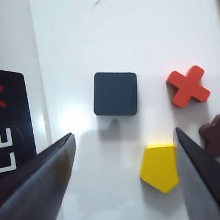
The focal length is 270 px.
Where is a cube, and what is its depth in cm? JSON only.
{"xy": [115, 94], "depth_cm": 21.0}
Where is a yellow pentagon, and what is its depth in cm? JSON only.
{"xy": [160, 169], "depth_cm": 20.7}
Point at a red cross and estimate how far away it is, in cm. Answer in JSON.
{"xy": [188, 87], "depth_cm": 21.5}
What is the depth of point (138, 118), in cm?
22.4
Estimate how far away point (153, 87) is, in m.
0.226
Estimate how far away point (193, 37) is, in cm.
23.0
